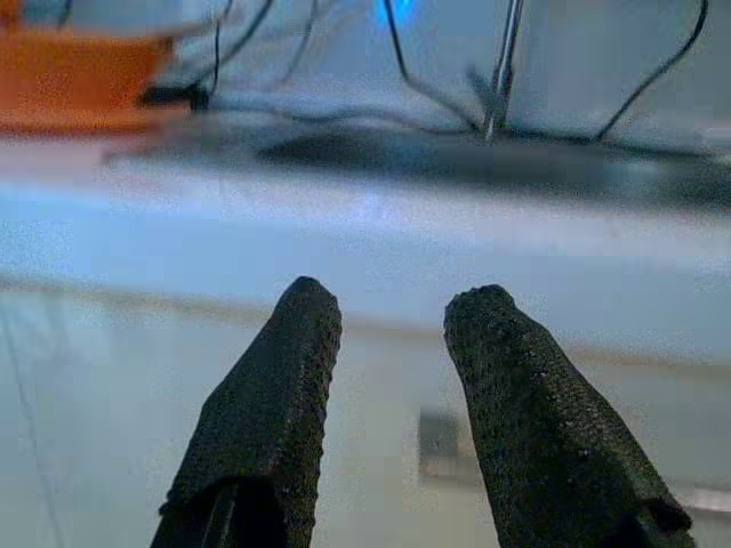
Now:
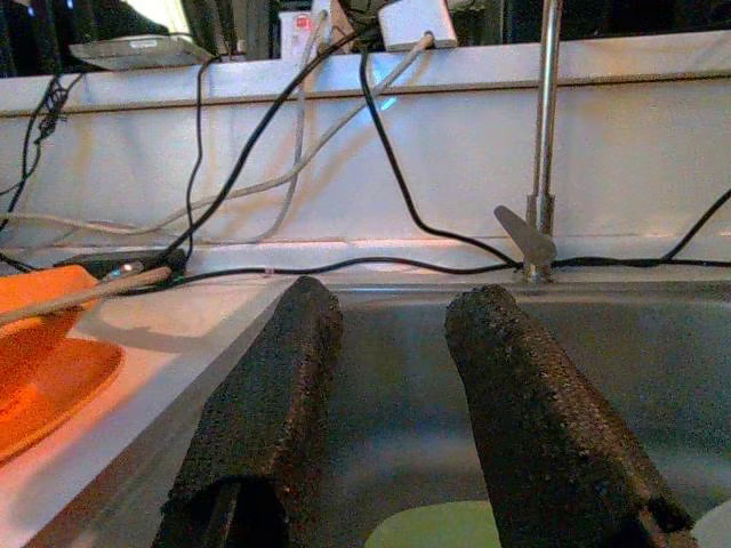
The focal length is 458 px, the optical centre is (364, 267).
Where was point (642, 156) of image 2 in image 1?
[588, 50]
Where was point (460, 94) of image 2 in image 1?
out of view
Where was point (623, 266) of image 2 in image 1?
[560, 140]
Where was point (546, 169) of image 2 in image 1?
[509, 45]
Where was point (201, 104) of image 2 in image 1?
out of view
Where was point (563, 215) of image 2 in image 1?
[520, 93]
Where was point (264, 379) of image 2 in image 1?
on the gripper
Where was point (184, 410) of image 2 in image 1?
[233, 142]
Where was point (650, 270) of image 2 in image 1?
[579, 144]
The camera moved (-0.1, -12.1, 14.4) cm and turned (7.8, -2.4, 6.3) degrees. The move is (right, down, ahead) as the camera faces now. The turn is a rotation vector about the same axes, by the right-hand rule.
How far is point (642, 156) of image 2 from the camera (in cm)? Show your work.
Same point in image 1: (588, 50)
Lens distortion: small
With the camera's turn undone = (588, 50) rotated by (-7.8, 2.4, -6.3) degrees = (578, 96)
Disparity in x = 578 - 642 = -64 px
Pixels from centre = 578 - 364 = 214 px
Depth = (focal length * move right - pixels from centre * move ahead) / disparity = (458 * (-0.1) - 214 * 14.4) / (-64) = (-45.8 - 3081.6) / (-64) = -3127.4 / (-64) = 48.9 cm
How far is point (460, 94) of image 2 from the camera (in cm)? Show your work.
Same point in image 1: out of view, so can't triangulate
Estimated depth: about 48.5 cm
